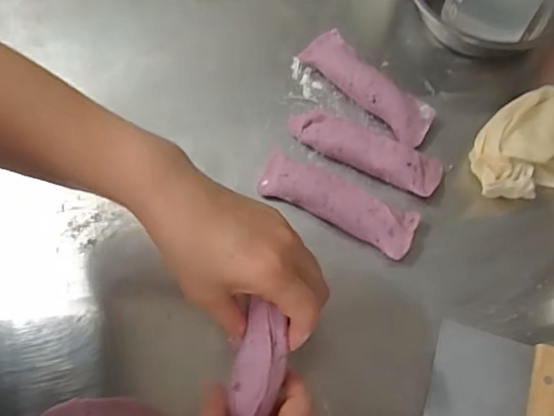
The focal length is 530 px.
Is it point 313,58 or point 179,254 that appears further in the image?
point 313,58

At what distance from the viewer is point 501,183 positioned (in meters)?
0.473

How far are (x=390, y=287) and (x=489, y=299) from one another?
0.091 m

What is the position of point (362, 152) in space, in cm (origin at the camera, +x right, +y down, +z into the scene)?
(8.2, -5.2, 50.4)

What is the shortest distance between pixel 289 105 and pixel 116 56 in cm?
20.5

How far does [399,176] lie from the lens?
1.639 feet

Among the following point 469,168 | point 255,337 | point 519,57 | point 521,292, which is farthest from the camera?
point 519,57

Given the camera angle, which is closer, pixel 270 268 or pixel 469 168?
pixel 270 268

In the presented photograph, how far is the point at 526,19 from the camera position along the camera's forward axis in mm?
533

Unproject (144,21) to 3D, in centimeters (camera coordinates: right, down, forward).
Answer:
(-14.8, -20.9, 60.8)

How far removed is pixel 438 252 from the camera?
499 mm

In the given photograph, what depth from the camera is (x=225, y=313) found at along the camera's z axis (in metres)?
0.336

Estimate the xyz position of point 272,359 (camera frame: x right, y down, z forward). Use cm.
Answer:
(-0.3, 9.9, 34.2)

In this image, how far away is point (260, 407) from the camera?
338 millimetres

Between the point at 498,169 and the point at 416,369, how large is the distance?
198 millimetres

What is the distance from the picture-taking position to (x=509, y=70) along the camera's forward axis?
593mm

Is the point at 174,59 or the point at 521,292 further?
the point at 174,59

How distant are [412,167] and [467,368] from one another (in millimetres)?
189

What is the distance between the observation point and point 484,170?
0.490 metres

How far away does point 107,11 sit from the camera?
61.1 centimetres

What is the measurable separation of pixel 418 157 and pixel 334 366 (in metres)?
0.214

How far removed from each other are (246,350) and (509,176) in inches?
11.68

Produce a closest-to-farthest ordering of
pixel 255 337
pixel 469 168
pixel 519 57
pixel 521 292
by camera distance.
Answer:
pixel 255 337 < pixel 521 292 < pixel 469 168 < pixel 519 57
